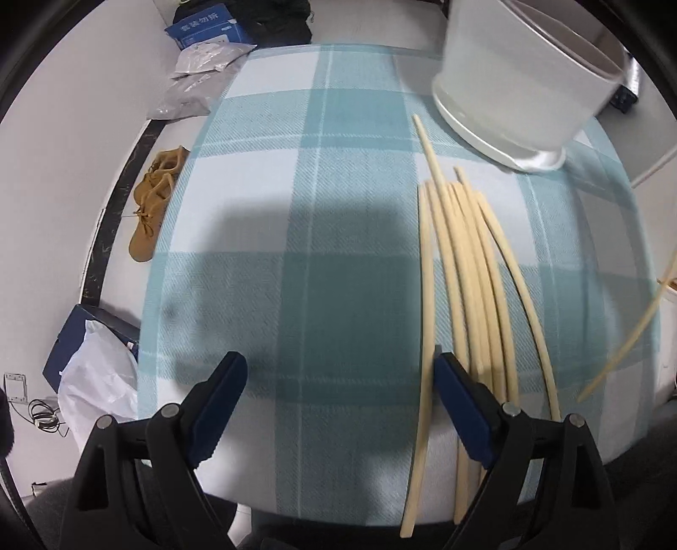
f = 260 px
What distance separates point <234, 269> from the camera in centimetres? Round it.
Around 13 cm.
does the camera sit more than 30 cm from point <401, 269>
No.
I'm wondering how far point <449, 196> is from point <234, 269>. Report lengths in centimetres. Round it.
Around 13 cm.
